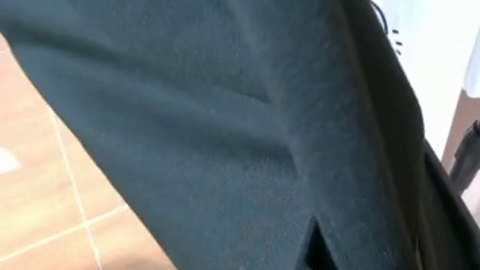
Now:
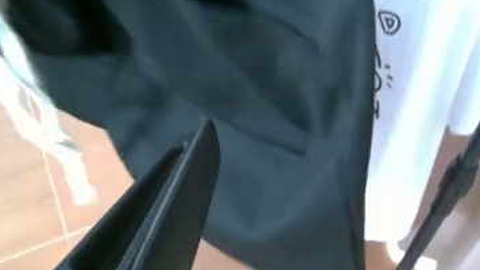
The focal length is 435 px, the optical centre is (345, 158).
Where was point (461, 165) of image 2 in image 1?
[479, 131]
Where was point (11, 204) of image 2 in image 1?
[32, 194]
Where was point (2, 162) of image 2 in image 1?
[21, 154]
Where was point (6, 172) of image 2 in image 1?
[26, 163]
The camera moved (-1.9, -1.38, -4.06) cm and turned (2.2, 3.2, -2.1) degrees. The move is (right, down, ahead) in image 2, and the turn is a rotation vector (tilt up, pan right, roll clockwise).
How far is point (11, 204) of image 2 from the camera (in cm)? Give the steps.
Same point in image 1: (32, 194)
Lens distortion: too large to triangulate
Depth ≈ 114.7 cm
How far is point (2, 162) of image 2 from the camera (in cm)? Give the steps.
Same point in image 1: (21, 154)
Lens distortion: too large to triangulate
Depth ≈ 121.4 cm
